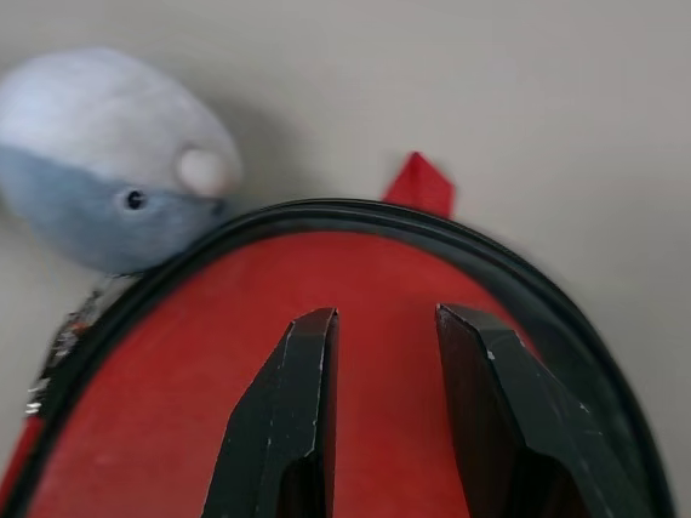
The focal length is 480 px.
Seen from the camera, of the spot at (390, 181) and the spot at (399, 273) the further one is the spot at (390, 181).
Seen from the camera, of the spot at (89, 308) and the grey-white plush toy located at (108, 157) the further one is the spot at (89, 308).
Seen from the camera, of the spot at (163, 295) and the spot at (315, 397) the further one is the spot at (163, 295).
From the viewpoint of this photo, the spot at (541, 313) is 14.0 centimetres away.
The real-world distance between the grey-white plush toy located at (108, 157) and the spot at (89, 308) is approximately 6.0 centimetres.
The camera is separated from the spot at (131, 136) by 14.2 centimetres.
